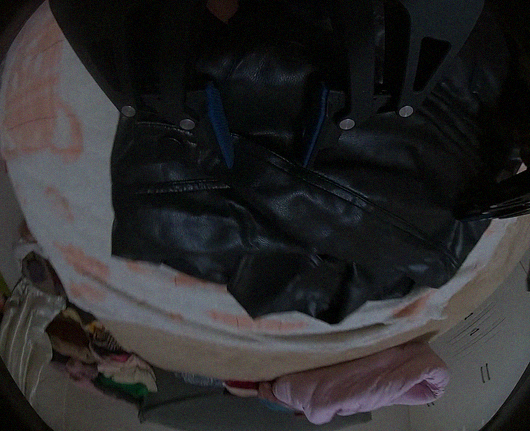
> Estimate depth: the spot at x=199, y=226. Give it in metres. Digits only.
0.132
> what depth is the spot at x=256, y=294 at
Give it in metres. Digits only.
0.203
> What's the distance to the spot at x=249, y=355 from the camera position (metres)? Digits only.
0.508
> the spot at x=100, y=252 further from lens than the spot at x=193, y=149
yes
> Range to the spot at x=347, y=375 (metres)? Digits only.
0.604
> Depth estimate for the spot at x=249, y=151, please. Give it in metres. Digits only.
0.111
